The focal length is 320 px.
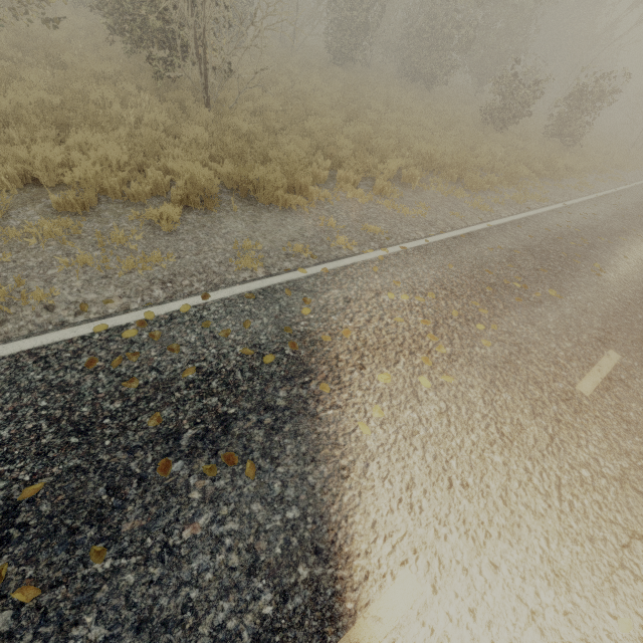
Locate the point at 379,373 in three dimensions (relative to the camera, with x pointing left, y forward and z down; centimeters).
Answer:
(-69, 382, 61)

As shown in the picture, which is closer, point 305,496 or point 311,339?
point 305,496

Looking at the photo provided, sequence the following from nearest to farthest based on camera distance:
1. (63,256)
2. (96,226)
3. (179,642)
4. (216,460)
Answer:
(179,642) < (216,460) < (63,256) < (96,226)

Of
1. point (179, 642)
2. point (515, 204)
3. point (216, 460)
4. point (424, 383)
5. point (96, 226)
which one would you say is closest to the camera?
point (179, 642)

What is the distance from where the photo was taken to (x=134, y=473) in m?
2.57

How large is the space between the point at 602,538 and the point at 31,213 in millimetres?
8125

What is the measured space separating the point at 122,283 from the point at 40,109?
5548 mm

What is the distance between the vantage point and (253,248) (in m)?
5.45

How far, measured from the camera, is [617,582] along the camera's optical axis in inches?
109

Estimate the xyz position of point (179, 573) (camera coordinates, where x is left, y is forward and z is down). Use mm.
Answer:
(975, 2205, 1726)

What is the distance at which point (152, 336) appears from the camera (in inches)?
140

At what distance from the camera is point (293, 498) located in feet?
8.78

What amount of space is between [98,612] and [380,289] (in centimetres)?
447

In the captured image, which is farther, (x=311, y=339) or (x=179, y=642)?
(x=311, y=339)

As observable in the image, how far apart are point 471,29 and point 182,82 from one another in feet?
56.4

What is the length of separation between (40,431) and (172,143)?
7160mm

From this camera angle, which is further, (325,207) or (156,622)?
(325,207)

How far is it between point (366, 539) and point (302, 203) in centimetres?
607

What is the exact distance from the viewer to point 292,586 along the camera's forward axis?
2.28 meters

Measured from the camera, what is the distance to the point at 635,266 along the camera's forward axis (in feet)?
25.7

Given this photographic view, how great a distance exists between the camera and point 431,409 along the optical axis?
3.60 meters

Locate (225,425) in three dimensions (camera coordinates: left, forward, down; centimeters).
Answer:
(90, 300, 97)

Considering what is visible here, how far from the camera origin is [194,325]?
3.82m
